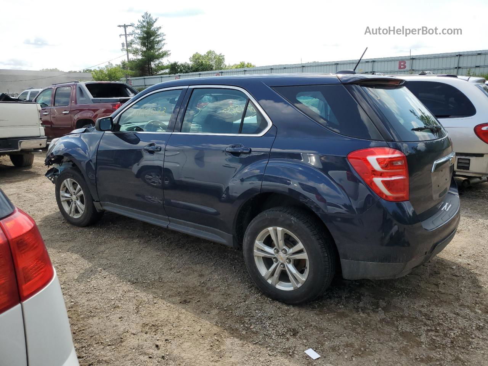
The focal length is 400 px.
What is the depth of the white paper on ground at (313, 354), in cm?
261.5
